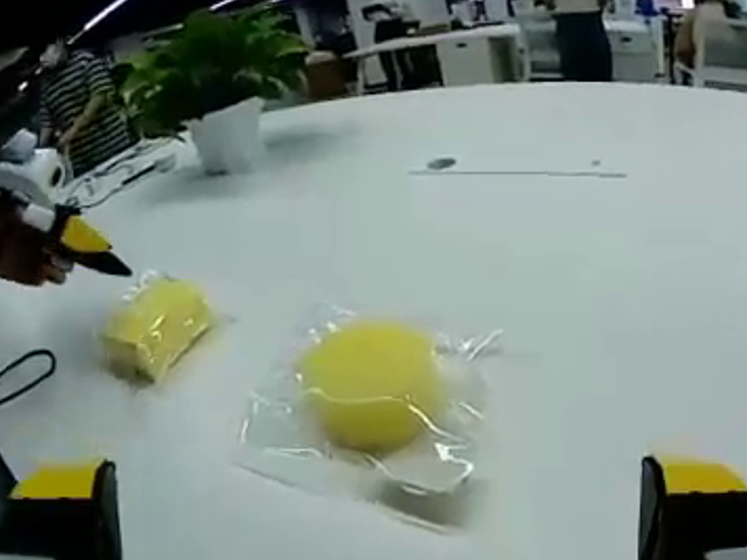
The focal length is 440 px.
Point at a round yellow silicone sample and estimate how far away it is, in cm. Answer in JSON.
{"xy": [372, 382], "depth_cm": 23.7}
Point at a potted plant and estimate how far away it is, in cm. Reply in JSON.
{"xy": [204, 84], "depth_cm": 70.5}
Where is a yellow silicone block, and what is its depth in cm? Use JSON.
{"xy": [154, 330], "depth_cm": 32.8}
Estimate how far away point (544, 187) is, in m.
0.48
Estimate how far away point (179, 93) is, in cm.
70.9
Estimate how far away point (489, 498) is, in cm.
19.9
